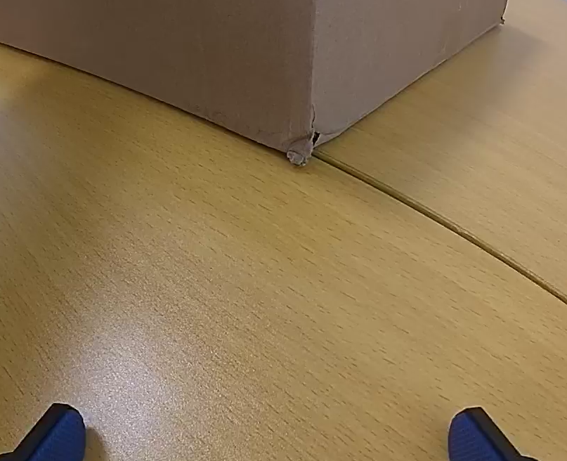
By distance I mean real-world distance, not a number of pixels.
[request] Compute the norm of the vector from the spot at pixel (15, 459) to the spot at pixel (284, 132).
[reply] 14.1 cm
[request] Measure the spot at pixel (347, 320) to the spot at pixel (466, 180), straight line.
[reply] 9.2 cm
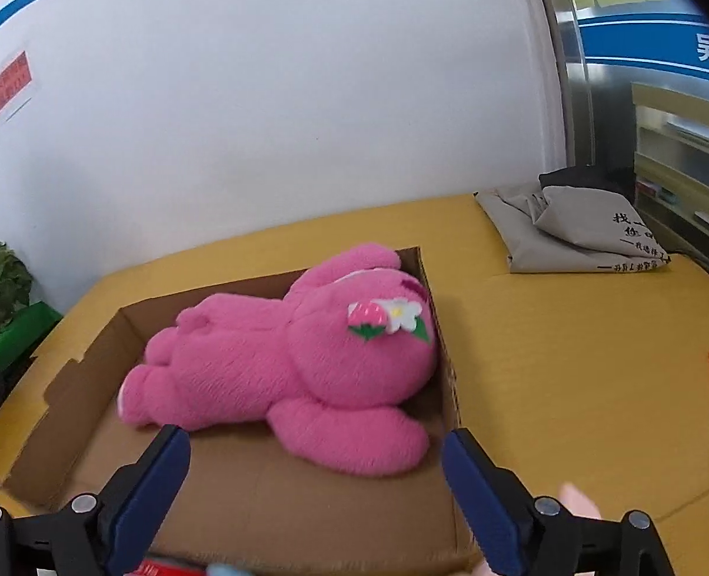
[request] Compute the norm of the vector from the spot at pixel (499, 289) to the spot at pixel (384, 362).
[reply] 27.8 cm
[request] Measure the spot at pixel (577, 132) to the spot at pixel (167, 197), straight line.
[reply] 108.1 cm
